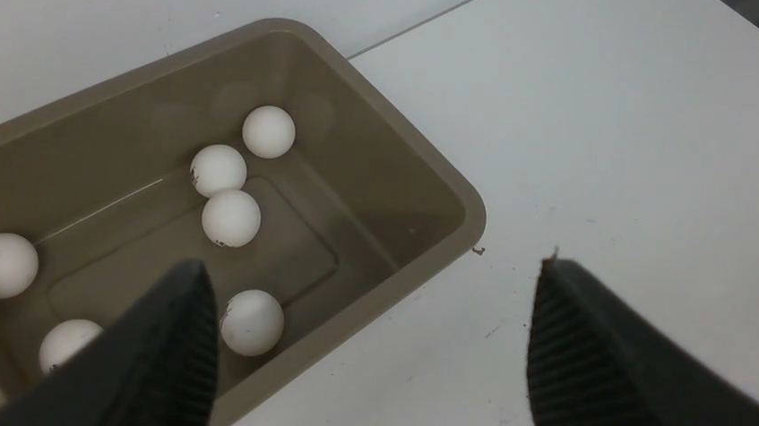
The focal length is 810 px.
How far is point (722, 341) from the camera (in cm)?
59.4
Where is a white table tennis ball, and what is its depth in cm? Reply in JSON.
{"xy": [2, 261], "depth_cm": 49.3}
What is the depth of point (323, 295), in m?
0.56
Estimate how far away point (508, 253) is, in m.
0.61
